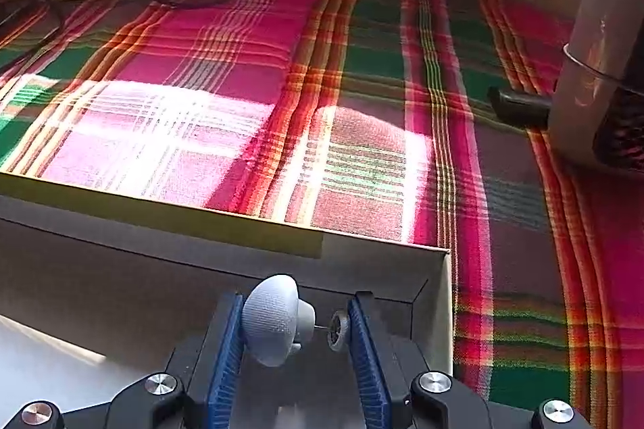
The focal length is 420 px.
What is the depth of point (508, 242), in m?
0.16
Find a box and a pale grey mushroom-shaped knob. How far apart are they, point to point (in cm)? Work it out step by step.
Box: at (187, 224), depth ≈ 13.0 cm
Pale grey mushroom-shaped knob: at (273, 319), depth ≈ 10.1 cm
Gap across the image ≈ 3.6 cm
Depth gap = 13.0 - 10.1 = 2.9 cm
Distance = √(gap across the image² + depth gap²) = √(3.6² + 2.9²) = 4.6 cm
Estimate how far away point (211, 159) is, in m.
0.18
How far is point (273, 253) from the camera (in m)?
0.13
